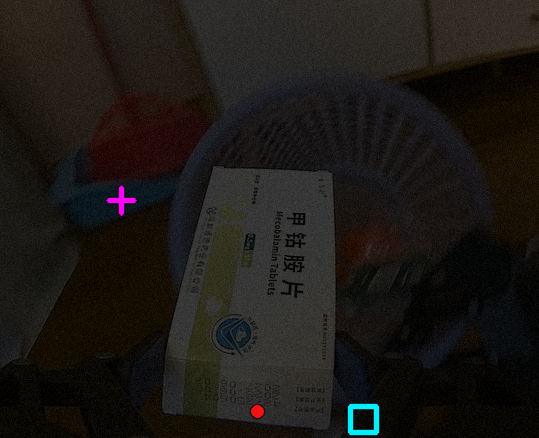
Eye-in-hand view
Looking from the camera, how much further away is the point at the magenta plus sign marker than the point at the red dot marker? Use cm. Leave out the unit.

53.0

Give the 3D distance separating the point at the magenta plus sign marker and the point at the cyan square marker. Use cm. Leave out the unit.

66.1

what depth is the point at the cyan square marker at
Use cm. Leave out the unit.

6.7

